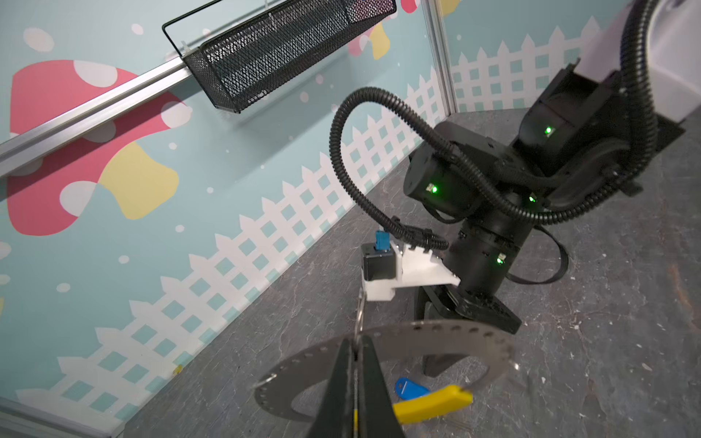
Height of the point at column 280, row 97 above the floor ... 12 inches
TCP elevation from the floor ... 10 inches
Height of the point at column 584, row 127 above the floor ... 9 inches
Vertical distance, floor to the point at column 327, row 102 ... 9 inches
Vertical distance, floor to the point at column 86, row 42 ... 19 inches
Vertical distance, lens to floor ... 14 inches
